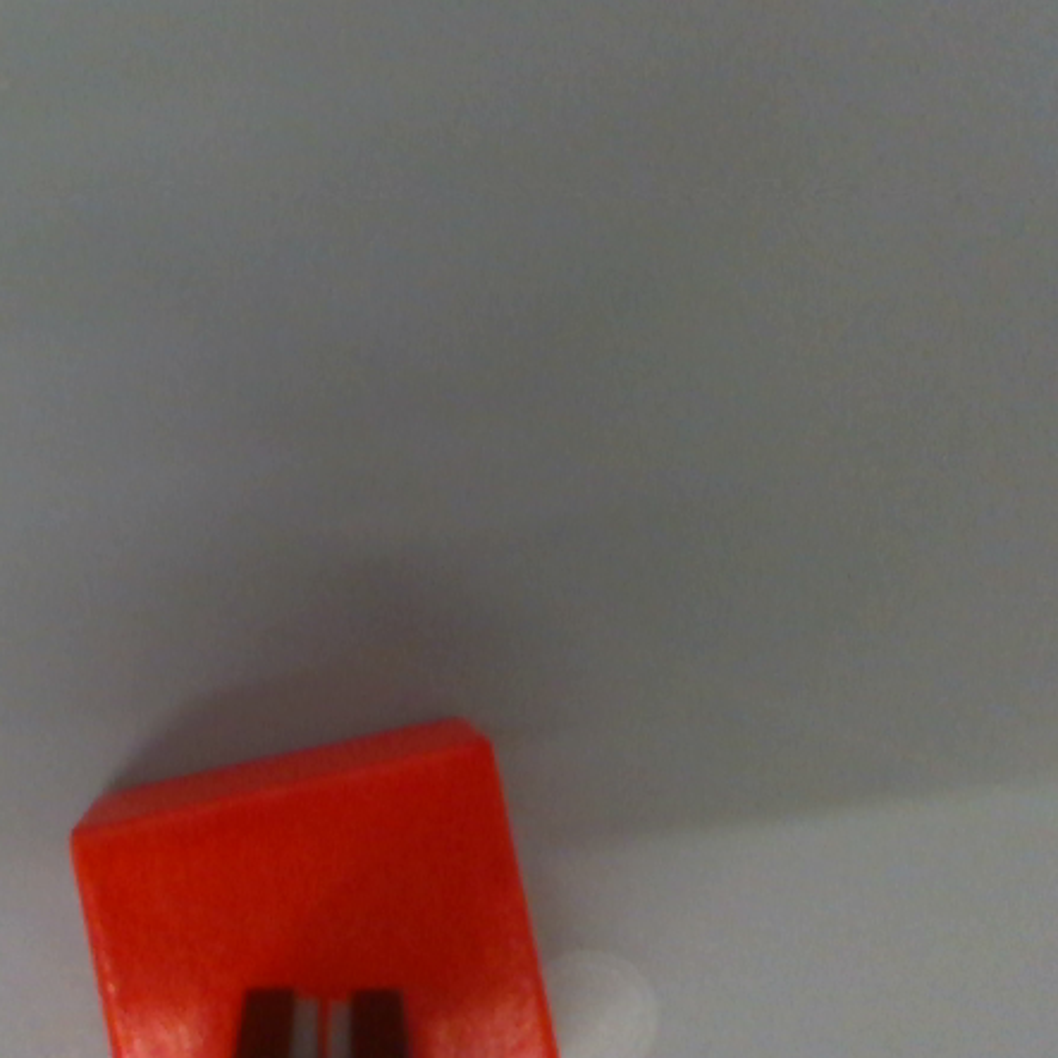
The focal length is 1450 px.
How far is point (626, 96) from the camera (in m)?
0.17
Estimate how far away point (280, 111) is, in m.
0.17
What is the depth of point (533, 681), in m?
0.17
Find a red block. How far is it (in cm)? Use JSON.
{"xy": [330, 872], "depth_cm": 14.7}
